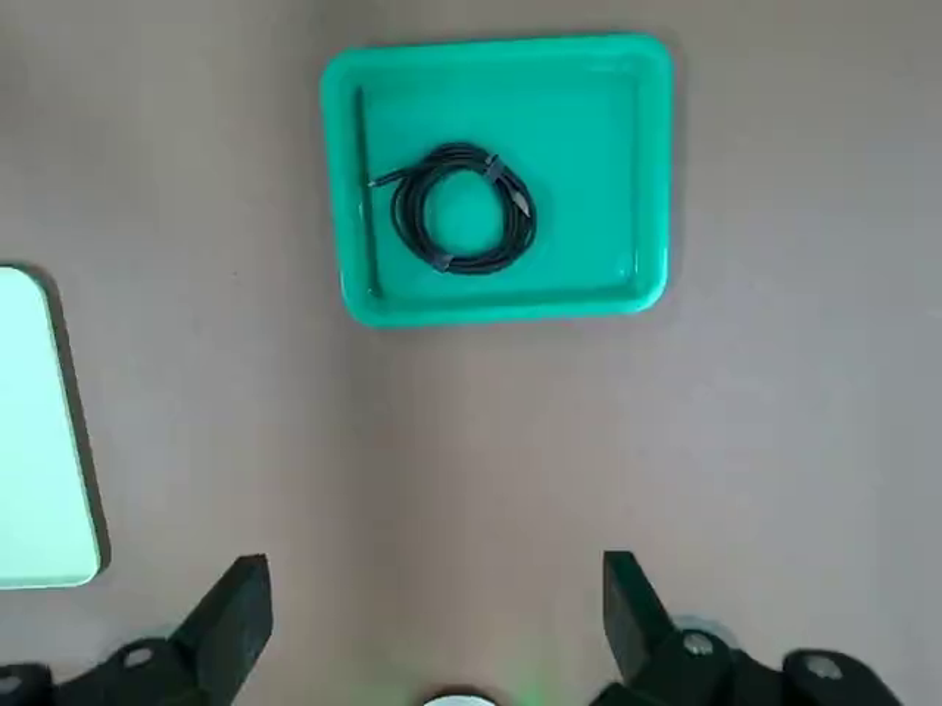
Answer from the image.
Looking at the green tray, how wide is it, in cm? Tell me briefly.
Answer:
Maybe 33.8 cm.
